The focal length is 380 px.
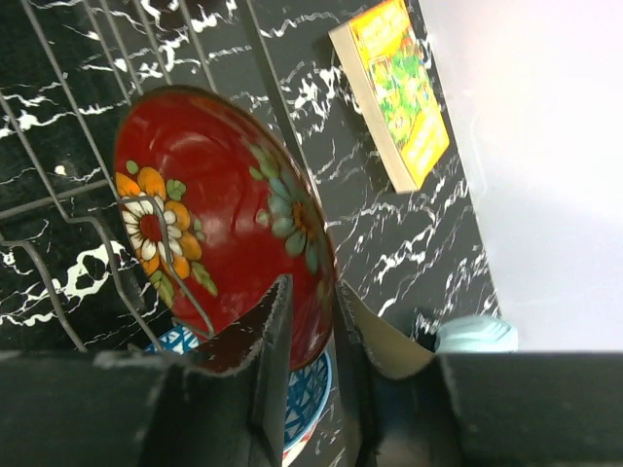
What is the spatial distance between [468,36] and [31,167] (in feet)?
1.733

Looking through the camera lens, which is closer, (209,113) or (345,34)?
(209,113)

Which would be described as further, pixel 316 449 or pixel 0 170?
pixel 316 449

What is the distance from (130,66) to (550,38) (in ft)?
1.563

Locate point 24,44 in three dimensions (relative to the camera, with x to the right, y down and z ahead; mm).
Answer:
(-167, -111, 217)

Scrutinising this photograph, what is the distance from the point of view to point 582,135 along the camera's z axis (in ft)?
1.608

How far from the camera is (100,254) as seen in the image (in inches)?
9.58

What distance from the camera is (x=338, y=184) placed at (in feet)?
1.320

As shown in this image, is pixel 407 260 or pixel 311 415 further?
pixel 407 260

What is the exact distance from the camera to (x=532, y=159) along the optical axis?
21.39 inches

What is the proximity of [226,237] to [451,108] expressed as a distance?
19.41 inches

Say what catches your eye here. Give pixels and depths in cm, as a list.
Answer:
- blue patterned bowl [311, 390]: 20.6 cm
- glossy red bowl [209, 209]: 20.0 cm

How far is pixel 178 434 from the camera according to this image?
4.4 centimetres

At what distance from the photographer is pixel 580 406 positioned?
3.1cm

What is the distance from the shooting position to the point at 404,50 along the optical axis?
0.452 metres

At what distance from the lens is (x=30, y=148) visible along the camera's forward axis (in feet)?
0.652

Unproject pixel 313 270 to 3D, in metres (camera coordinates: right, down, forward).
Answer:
(-0.001, 0.015, 0.172)

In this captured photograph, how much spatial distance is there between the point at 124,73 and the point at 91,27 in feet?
0.100
